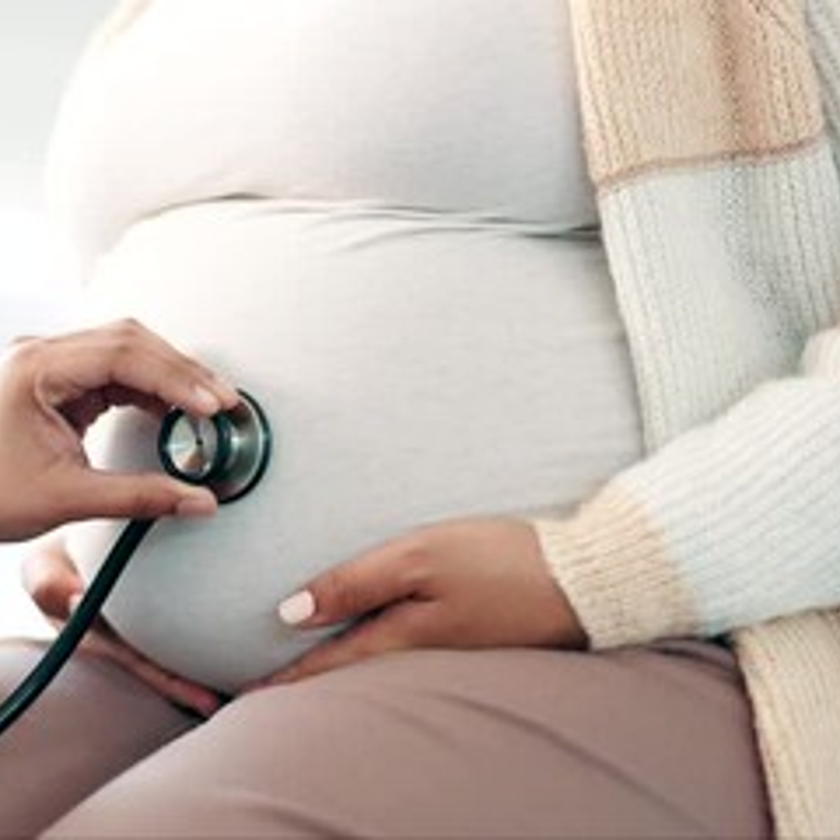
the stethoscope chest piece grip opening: 5 centimetres
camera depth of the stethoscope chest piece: 136 centimetres
